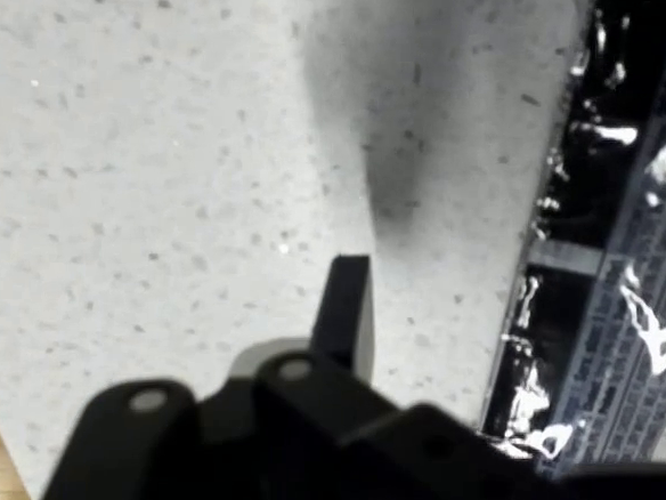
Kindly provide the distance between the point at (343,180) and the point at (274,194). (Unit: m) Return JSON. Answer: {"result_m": 0.015}
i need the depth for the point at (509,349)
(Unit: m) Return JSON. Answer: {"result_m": 0.168}
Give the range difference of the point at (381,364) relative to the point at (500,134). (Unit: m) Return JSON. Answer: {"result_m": 0.037}
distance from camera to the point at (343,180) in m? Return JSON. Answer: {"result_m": 0.168}
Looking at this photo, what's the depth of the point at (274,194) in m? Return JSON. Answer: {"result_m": 0.173}
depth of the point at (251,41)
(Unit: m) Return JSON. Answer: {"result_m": 0.155}
